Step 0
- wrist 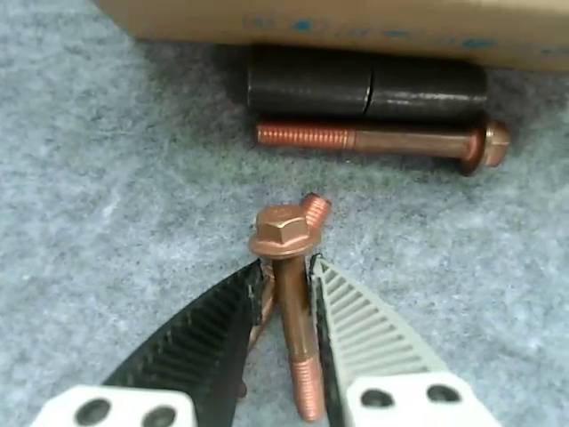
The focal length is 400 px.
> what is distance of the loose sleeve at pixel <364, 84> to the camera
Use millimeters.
Roughly 112 millimeters
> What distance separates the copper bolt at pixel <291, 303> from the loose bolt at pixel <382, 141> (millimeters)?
Roughly 56 millimeters
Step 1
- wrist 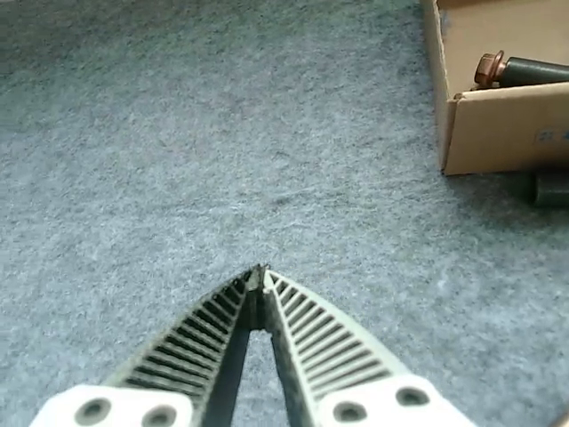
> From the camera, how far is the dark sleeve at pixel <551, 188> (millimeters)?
Roughly 168 millimeters
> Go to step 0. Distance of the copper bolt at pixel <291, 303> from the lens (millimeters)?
Roughly 121 millimeters
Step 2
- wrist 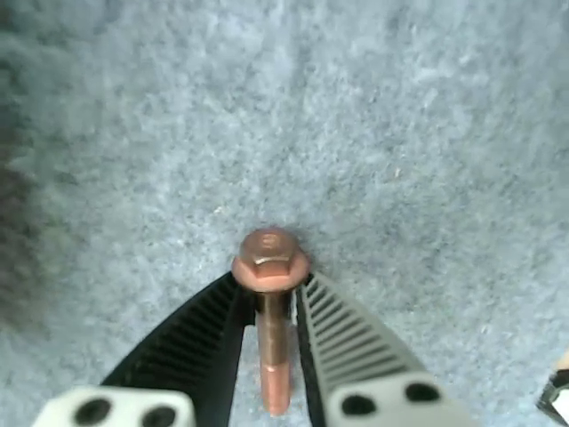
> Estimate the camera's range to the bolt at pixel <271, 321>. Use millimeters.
Roughly 117 millimeters
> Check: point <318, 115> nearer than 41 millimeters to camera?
Nope
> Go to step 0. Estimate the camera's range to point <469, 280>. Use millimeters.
Roughly 140 millimeters
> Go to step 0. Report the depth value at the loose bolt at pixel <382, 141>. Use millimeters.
Roughly 122 millimeters
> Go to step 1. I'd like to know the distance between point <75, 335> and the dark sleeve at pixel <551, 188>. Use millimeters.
Roughly 237 millimeters
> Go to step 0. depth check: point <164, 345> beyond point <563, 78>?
Nope
